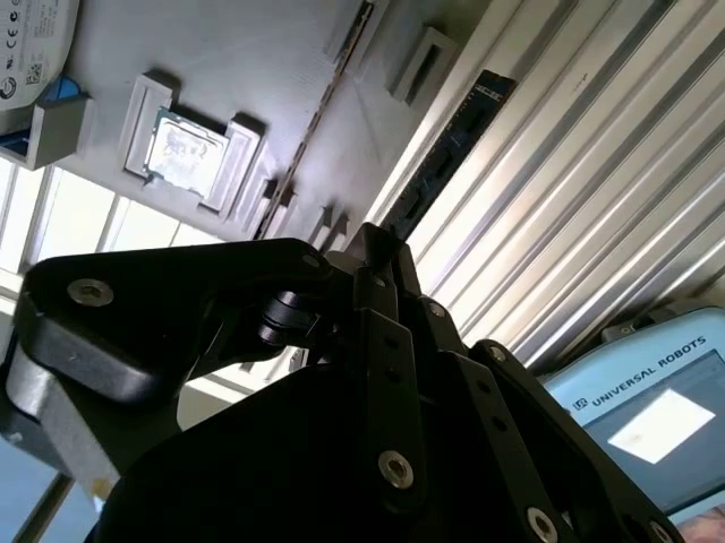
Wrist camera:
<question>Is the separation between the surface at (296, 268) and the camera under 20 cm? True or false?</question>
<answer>True.</answer>
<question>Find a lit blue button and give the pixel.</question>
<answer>No lit blue button visible.</answer>
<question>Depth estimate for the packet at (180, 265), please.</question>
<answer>Not in frame.</answer>
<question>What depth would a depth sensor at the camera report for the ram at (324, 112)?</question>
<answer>23.7 cm.</answer>
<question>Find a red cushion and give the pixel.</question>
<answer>Not in this picture.</answer>
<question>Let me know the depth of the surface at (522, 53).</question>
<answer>22.9 cm.</answer>
